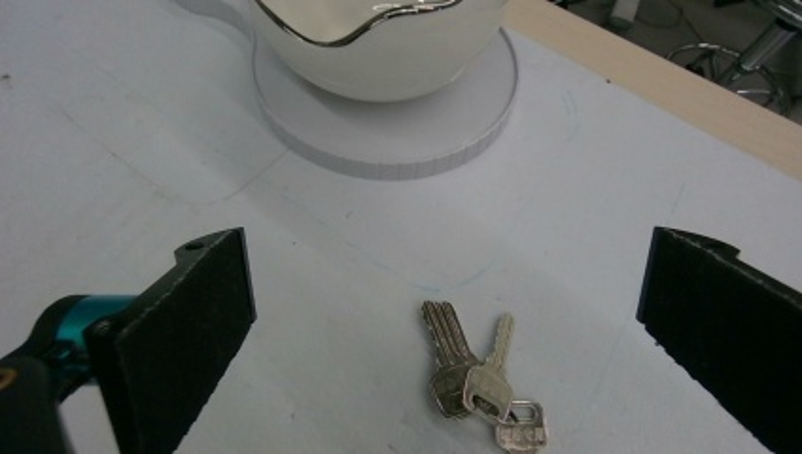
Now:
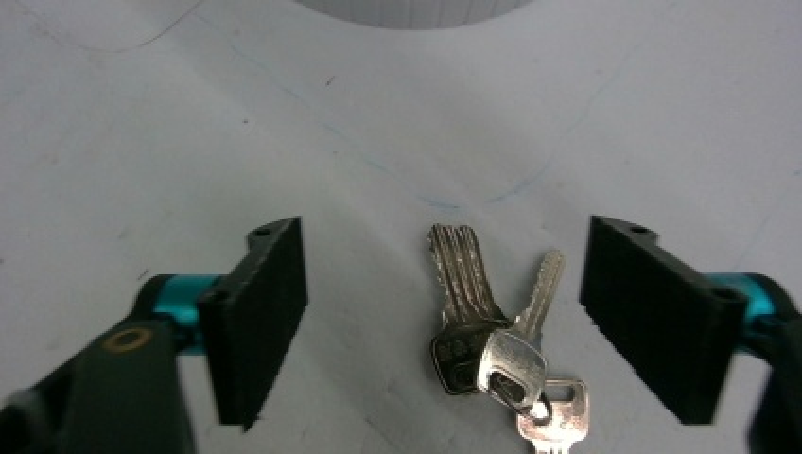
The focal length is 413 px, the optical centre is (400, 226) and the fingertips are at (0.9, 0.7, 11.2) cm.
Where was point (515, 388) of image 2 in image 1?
[492, 408]
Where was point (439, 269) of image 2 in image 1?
[431, 331]
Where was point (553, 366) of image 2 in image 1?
[516, 393]
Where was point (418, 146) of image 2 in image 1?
[409, 252]
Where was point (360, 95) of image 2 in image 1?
[369, 222]
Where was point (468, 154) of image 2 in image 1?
[442, 255]
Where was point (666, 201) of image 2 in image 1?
[577, 276]
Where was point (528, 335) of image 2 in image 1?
[495, 370]
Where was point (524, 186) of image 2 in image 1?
[482, 273]
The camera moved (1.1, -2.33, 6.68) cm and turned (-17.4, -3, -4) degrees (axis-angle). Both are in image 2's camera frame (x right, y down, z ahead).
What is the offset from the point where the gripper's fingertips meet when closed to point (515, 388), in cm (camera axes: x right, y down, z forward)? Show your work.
Same point in image 1: (492, 408)
Lens distortion: small
With the camera's turn undone = (492, 408) rotated by (17.4, 3, 4) degrees = (499, 280)
Shift in y = 280 - 388 = -108 px
Pixels from centre = 280 - 226 = 54 px
Depth = (focal length * move down - pixels from centre * move ahead) / shift = (413 * (-2.33) - 54 * 6.68) / (-108) = (-962.29 - 360.72) / (-108) = -1323.01 / (-108) = 12.3 cm
Right of the camera = (x - centre x) * depth / focal length = (515 - 400) * 12.3 / 413 = 3.4 cm
Down from the camera = (y - centre y) * depth / focal length = (388 - 226) * 12.3 / 413 = 4.8 cm
From the fingertips = (right, down, depth) - fingertips = (3.4, 4.8, 12.3) - (0.9, 0.7, 11.2) = (2.5, 4.1, 1.1) cm
Between the fingers? no
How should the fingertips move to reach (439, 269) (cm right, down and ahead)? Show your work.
Same point in image 1: (431, 331)
Lens distortion: small
With the camera's turn undone = (431, 331) rotated by (17.4, 3, 4) degrees = (449, 206)
Shift in y = 206 - 269 = -63 px
Pixels from centre = 206 - 226 = -20 px
Depth = (focal length * move down - pixels from centre * move ahead) / shift = (413 * (-2.33) - (-20) * 6.68) / (-63) = (-962.29 - (-133.6)) / (-63) = -828.69 / (-63) = 13.2 cm
Right of the camera = (x - centre x) * depth / focal length = (439 - 400) * 13.2 / 413 = 1.2 cm
Down from the camera = (y - centre y) * depth / focal length = (269 - 226) * 13.2 / 413 = 1.4 cm
From the fingertips = (right, down, depth) - fingertips = (1.2, 1.4, 13.2) - (0.9, 0.7, 11.2) = (0.3, 0.7, 2.0) cm
Between the fingers? no
